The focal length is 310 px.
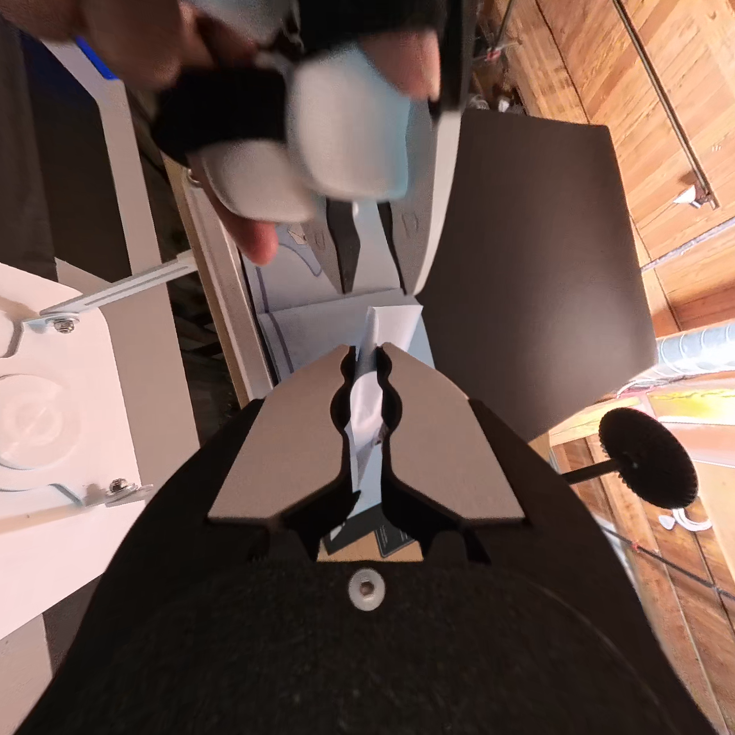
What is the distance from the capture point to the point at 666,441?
44.65 inches

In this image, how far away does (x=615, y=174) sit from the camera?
1.200 ft

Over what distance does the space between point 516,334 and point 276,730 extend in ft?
0.92

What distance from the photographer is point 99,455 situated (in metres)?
0.25

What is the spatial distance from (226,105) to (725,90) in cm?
325.1

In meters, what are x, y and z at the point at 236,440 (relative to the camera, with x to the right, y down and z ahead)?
(-0.034, 0.019, 0.081)

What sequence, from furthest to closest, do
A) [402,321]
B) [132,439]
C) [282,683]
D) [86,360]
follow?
[132,439]
[86,360]
[402,321]
[282,683]

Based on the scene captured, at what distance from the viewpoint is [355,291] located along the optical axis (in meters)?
0.21

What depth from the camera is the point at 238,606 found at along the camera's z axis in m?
0.05

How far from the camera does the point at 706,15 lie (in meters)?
1.59

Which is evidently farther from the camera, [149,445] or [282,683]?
[149,445]

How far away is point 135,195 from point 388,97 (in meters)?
0.47

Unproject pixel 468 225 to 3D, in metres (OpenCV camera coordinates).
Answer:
(0.082, -0.115, 0.254)

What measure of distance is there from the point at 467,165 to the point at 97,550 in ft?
1.33

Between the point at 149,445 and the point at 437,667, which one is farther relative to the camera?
the point at 149,445

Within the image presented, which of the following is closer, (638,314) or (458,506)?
(458,506)

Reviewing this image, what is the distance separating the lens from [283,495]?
6.8 cm

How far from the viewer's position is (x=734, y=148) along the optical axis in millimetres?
1918

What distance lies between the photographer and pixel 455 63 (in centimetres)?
8.4

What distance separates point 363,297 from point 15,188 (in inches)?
11.54

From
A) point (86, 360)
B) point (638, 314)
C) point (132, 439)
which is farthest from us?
point (638, 314)

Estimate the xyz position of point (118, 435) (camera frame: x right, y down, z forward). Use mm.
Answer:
(-213, 57, 270)

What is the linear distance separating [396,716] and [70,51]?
62.3 cm
